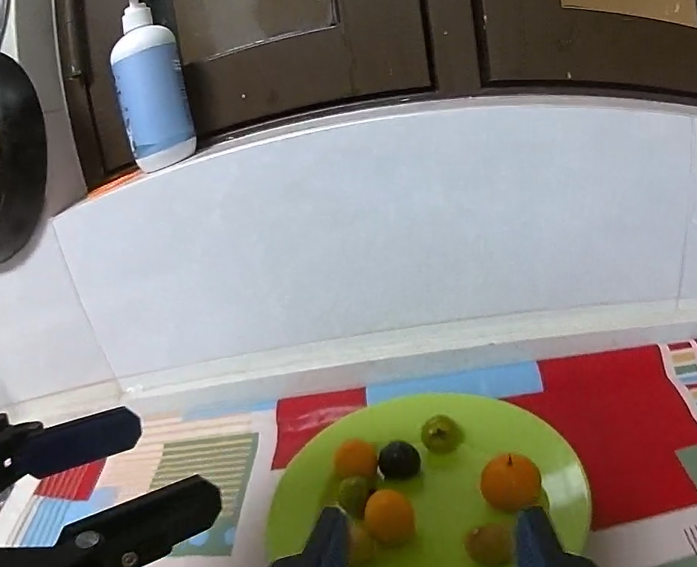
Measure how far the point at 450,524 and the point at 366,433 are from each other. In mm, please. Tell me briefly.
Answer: Looks like 110 millimeters.
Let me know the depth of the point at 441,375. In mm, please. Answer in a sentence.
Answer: The point at 441,375 sits about 402 millimeters away.
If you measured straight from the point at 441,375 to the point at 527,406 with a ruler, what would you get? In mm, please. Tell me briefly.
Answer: Around 83 millimeters, point to point.
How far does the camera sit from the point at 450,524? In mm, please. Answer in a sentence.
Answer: It's about 267 millimeters away.
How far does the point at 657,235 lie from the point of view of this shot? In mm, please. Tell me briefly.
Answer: Depth: 353 millimeters.
